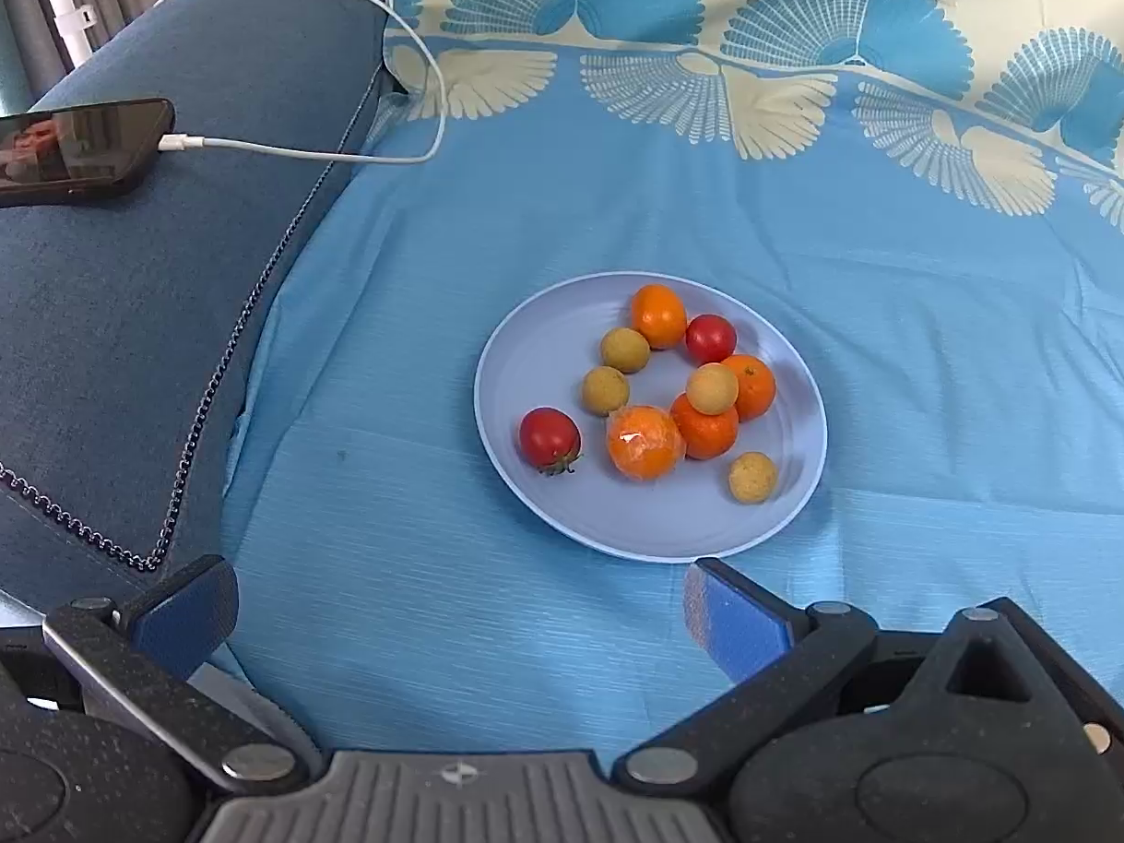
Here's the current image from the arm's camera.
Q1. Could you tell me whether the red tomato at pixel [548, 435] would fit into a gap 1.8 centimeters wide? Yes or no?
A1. no

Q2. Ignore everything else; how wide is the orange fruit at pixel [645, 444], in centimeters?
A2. approx. 3.6 centimeters

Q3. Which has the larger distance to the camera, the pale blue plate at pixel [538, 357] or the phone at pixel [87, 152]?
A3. the pale blue plate

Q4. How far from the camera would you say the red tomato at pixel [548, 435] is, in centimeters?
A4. approx. 34.4 centimeters

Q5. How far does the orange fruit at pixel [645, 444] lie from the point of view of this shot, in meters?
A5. approx. 0.330 meters

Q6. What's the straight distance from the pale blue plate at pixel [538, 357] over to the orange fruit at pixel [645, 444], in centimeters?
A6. approx. 9.2 centimeters

